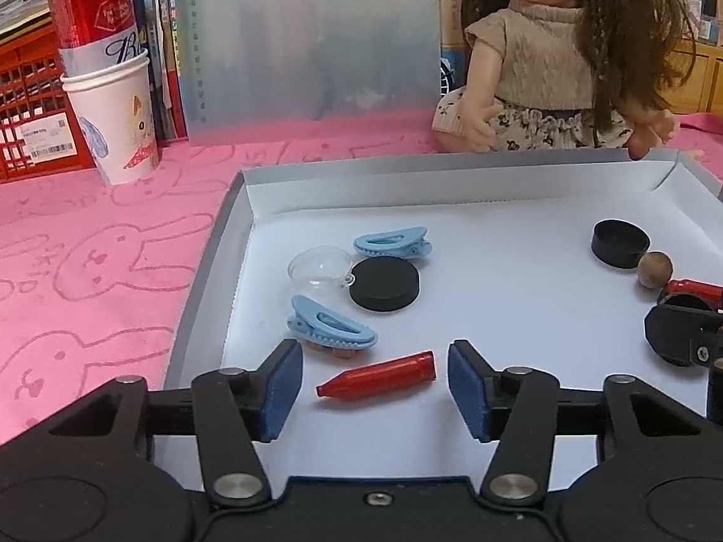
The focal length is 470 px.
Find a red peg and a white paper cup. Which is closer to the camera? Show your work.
Red peg: at (417, 369), depth ≈ 17.1 cm
White paper cup: at (109, 99), depth ≈ 30.2 cm
Compare the depths: 17.1 < 30.2
Answer: red peg
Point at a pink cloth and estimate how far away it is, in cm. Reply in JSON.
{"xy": [19, 295], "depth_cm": 22.6}
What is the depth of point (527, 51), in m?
0.309
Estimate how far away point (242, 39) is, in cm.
37.0
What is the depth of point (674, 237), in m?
0.249
